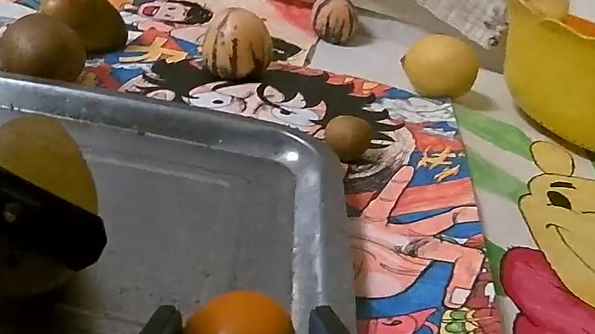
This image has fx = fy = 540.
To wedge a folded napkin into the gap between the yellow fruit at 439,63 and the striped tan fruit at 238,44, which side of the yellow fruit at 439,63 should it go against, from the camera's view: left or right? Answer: Left.
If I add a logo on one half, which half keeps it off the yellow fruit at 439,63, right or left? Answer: Left.
